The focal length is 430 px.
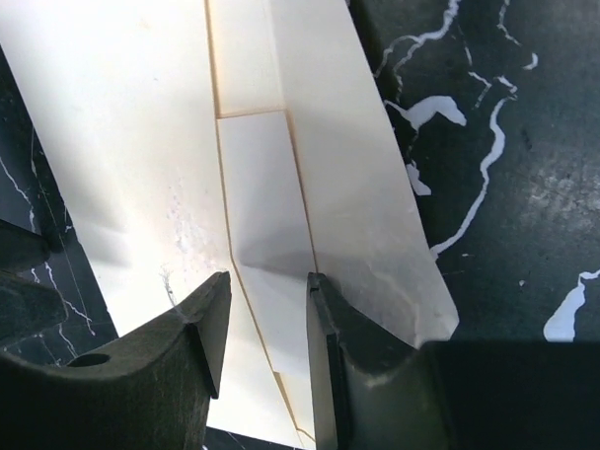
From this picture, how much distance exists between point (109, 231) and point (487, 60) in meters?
0.157

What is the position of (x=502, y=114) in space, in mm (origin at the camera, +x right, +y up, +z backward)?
(53, 29, -113)

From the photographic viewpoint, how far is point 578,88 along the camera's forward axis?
0.345 ft

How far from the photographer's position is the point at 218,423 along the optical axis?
0.732 ft

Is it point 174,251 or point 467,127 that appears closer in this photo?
point 467,127

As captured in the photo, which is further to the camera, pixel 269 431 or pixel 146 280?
pixel 269 431

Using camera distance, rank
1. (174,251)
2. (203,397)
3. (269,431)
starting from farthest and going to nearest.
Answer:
(269,431), (174,251), (203,397)

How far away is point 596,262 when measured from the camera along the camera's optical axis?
0.122 meters

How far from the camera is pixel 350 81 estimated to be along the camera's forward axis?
12.0cm

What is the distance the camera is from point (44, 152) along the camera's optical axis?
0.176 meters

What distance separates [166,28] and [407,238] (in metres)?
0.099

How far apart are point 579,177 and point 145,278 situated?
0.166m

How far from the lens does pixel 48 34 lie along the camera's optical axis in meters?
0.148

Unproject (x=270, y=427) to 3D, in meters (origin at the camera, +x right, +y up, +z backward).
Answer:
(-0.015, -0.100, -0.209)

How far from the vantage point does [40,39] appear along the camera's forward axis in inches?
5.94

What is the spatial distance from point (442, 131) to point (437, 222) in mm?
28

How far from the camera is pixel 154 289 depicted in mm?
191

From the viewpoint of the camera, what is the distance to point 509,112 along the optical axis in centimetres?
11.2

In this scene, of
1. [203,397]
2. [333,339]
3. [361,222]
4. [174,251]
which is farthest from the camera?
[174,251]

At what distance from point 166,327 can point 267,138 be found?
69mm

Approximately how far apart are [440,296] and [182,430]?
3.64 inches

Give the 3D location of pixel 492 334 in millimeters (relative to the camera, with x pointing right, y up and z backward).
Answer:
(64, -37, -144)

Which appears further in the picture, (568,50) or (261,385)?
(261,385)
